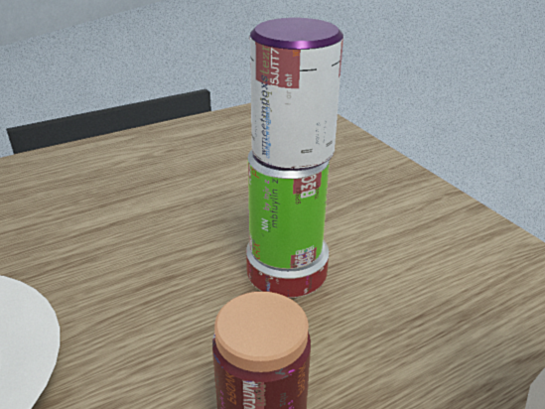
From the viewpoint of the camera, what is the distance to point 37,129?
1.797 metres

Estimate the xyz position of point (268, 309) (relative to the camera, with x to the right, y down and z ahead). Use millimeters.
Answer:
(-3, 75, 381)

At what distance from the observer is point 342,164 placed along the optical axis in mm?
761

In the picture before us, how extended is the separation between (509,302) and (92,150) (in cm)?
59.5

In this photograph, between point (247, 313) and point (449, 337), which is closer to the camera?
point (247, 313)

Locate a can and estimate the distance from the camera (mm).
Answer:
(295, 91), 412 mm

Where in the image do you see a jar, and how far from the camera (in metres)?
[261, 367], 0.348 metres

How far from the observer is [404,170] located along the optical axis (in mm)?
748

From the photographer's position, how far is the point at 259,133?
448mm

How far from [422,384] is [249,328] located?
0.580 ft

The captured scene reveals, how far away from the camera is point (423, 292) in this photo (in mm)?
541

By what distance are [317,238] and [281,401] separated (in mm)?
177

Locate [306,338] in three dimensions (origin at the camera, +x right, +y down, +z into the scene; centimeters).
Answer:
(2.3, 9.2, 36.5)

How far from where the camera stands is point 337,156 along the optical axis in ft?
2.561

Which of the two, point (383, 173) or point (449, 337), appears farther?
point (383, 173)

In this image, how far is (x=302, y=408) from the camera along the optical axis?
1.300 feet

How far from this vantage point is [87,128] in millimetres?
1884

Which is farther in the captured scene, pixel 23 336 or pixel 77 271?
pixel 77 271

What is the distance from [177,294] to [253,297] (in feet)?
0.552
